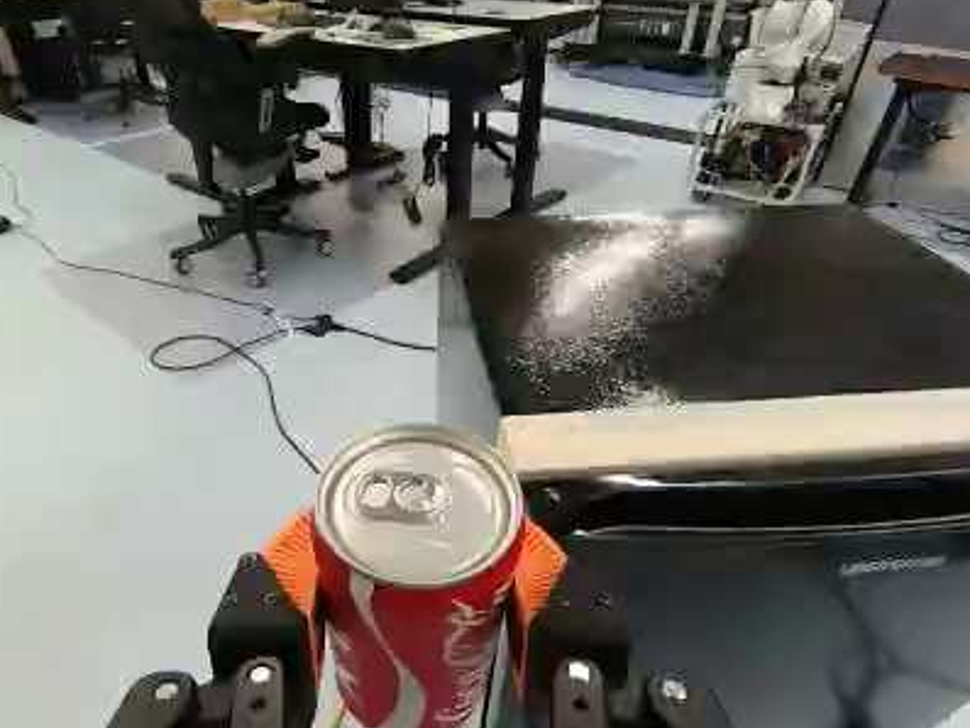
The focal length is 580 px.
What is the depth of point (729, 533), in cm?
34.4
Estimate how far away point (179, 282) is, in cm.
225.2
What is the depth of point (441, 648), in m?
0.162
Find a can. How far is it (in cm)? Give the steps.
Location: (419, 514)
Edges: (321, 583), (509, 583)
Size in pixels = 509 − 321 = 188 px
Actual size ≈ 4.9 cm
Depth = focal length × actual size / size in pixels = 580 × 4.9 / 188 = 15.1 cm
